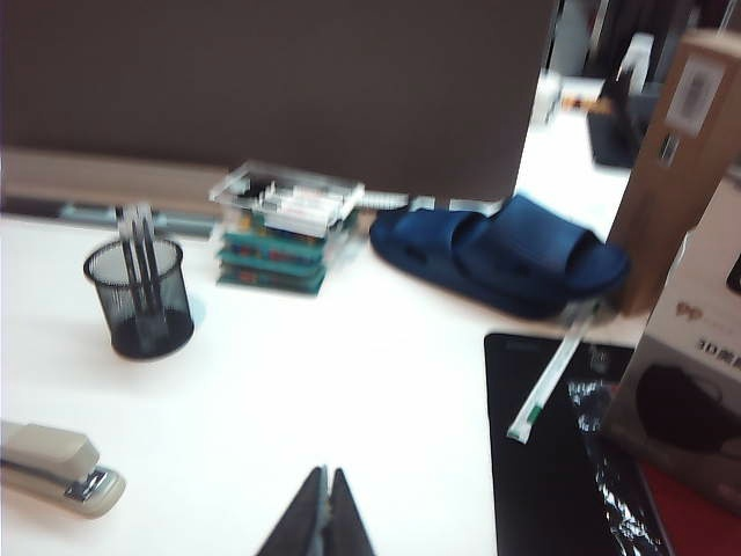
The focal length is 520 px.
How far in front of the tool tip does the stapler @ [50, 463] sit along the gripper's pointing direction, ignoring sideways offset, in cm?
19
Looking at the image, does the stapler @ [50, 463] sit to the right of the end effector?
no
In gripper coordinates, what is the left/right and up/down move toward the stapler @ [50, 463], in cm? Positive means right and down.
-24, 24
